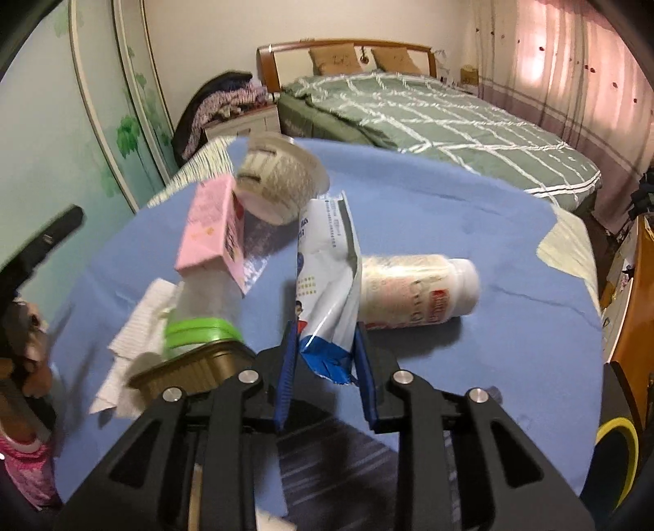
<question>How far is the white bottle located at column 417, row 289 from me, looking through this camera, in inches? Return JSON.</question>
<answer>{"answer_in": 5.4}</answer>
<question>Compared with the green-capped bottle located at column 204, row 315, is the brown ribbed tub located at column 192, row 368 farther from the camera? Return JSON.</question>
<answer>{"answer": false}</answer>
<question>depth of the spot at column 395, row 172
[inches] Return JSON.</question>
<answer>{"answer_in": 11.0}</answer>
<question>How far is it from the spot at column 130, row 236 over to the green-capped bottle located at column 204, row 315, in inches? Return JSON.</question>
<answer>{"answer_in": 10.3}</answer>
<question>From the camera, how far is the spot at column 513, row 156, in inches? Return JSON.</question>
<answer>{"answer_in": 30.3}</answer>
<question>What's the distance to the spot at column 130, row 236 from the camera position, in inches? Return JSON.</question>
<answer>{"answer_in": 11.0}</answer>
